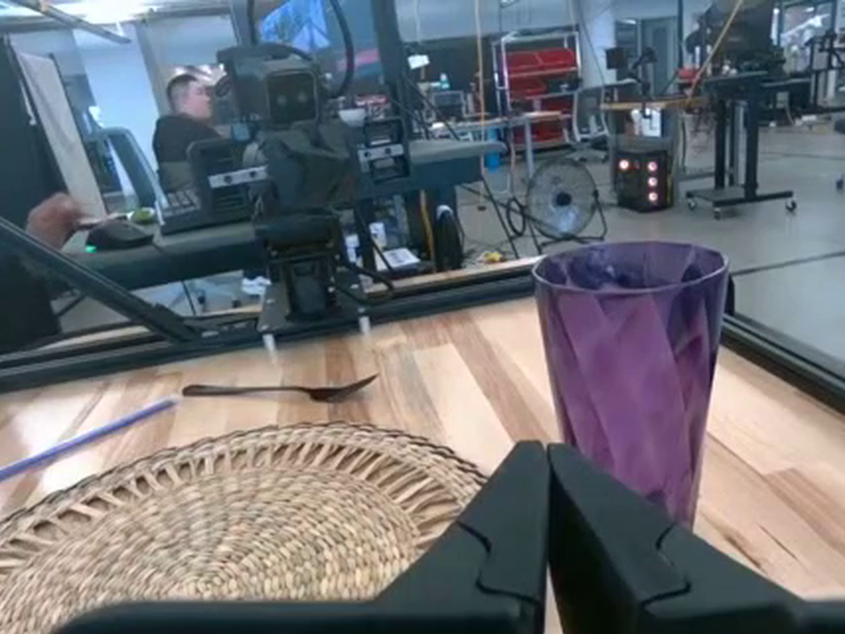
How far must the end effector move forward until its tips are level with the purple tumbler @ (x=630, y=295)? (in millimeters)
159 millimeters along the approach axis.
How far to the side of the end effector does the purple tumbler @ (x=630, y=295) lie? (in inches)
Close to 2.0 inches right.
